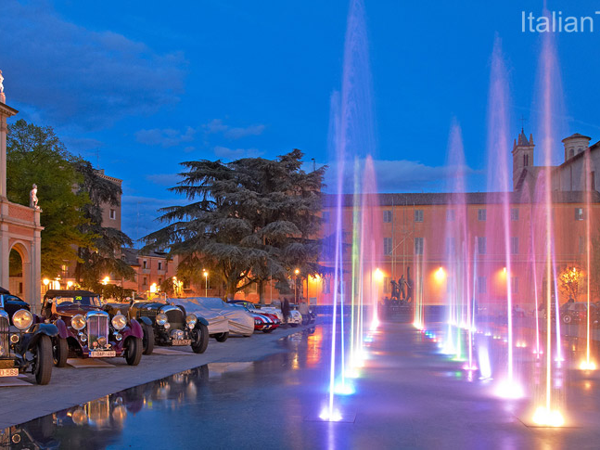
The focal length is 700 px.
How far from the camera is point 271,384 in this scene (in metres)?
12.1

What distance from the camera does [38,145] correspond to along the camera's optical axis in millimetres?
54051

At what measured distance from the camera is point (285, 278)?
4476 centimetres

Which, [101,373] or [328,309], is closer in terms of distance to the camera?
[101,373]

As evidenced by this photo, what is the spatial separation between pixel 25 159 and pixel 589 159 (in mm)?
53542

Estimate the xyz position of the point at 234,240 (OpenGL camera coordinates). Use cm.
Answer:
(-437, -104, -4618)

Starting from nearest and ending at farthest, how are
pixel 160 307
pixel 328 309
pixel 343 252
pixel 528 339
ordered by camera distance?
pixel 160 307 < pixel 528 339 < pixel 343 252 < pixel 328 309

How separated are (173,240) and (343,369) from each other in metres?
33.7

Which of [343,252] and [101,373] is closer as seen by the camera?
[101,373]

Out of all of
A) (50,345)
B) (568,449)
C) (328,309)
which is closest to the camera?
(568,449)

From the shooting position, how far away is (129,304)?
30.6m

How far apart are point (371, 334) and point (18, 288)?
3768 cm

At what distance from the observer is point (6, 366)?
11498mm

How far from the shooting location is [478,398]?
1045 centimetres

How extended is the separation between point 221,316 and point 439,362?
31.6 ft

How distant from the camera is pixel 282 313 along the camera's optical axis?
35.6 metres

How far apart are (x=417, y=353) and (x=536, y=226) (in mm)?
55358

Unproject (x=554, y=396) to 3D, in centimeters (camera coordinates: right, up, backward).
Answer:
(380, -257, -1072)

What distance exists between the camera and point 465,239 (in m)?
78.5

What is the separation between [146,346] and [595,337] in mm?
17865

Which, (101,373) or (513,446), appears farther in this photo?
(101,373)

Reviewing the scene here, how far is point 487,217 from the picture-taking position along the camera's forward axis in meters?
79.6

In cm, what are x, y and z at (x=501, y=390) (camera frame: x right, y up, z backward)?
(319, -262, -1132)
